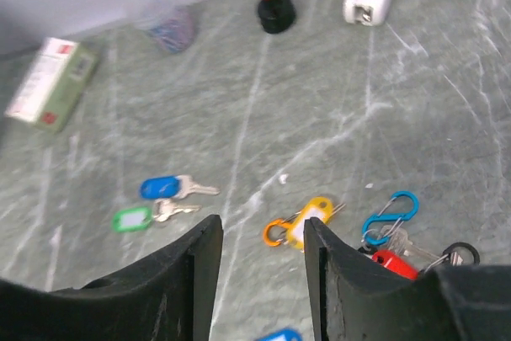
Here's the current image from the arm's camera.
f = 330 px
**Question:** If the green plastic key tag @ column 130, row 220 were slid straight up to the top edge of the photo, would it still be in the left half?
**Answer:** yes

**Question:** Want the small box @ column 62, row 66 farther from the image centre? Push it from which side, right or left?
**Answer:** right

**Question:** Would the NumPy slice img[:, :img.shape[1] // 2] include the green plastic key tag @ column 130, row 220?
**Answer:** yes

